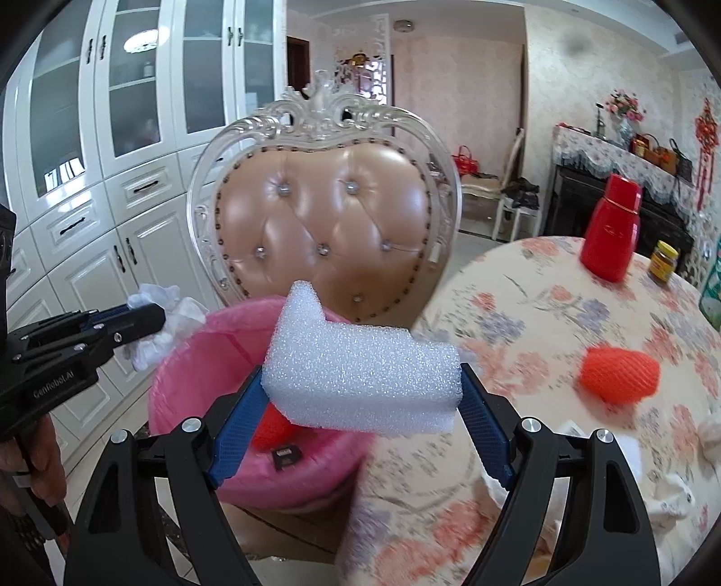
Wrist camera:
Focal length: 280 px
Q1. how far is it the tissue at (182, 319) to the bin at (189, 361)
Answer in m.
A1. 0.166

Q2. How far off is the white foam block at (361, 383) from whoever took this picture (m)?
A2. 0.103

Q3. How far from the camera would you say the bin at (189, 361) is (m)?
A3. 0.287

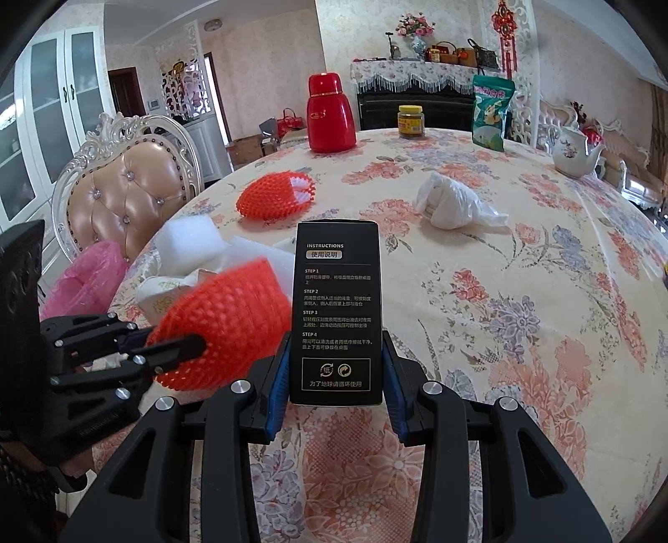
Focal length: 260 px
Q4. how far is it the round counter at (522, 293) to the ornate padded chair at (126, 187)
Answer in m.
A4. 0.880

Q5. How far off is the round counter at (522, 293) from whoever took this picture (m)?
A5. 0.218

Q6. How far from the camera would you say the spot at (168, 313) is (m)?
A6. 0.144

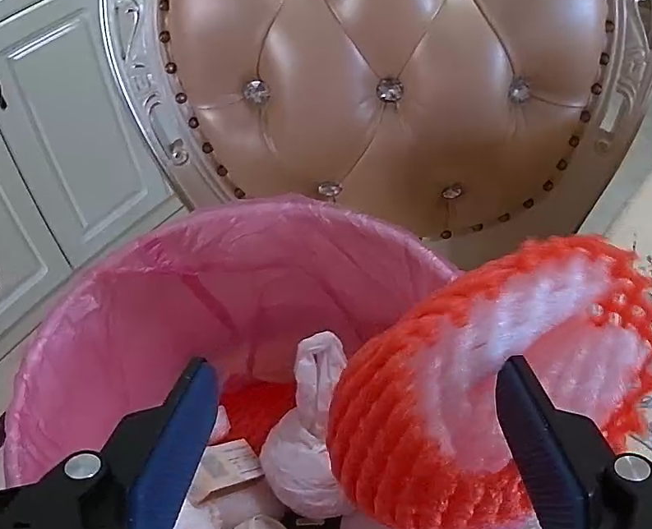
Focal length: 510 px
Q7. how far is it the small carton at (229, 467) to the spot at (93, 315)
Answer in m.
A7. 0.132

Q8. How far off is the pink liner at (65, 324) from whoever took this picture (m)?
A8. 0.251

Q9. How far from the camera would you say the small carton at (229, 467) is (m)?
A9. 0.310

